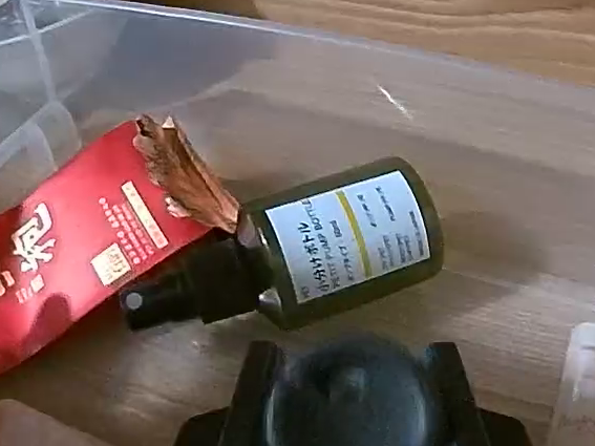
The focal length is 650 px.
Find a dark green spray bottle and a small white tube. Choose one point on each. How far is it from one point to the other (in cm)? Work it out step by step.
Dark green spray bottle: at (345, 242), depth ≈ 18.3 cm
Small white tube: at (587, 359), depth ≈ 18.0 cm
Offset in the image plane ≈ 8.0 cm
Depth offset = 18.3 - 18.0 = 0.3 cm
Straight-line distance = sqrt(offset in the image plane^2 + depth offset^2) = sqrt(8.0^2 + 0.3^2) = 8.0 cm
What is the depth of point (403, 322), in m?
0.21
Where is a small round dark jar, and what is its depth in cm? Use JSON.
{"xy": [351, 421], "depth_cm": 9.3}
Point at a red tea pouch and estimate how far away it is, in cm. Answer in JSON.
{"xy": [9, 273], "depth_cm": 20.0}
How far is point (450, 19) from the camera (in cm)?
29.0
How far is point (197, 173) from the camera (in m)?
0.22
